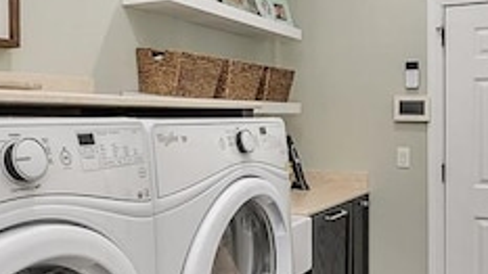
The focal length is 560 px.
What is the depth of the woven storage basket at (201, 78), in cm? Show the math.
Opposite edges: (179, 75), (222, 75)
True span ≈ 17.8 cm
Span in pixels = 222 − 179 = 43 px
Distance from the camera = focal length × true span / span in pixels = 560 × 17.8 / 43 = 231.8 cm
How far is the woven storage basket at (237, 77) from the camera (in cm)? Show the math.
Opposite edges: (220, 76), (261, 85)
True span ≈ 19.7 cm
Span in pixels = √((261 − 220)² + (85 − 76)²) = 42 px
Distance from the camera = focal length × true span / span in pixels = 560 × 19.7 / 42 = 262.7 cm
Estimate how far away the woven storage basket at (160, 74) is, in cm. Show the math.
Opposite edges: (157, 49), (157, 95)
True span ≈ 18.5 cm
Span in pixels = 95 − 49 = 46 px
Distance from the camera = focal length × true span / span in pixels = 560 × 18.5 / 46 = 225.2 cm
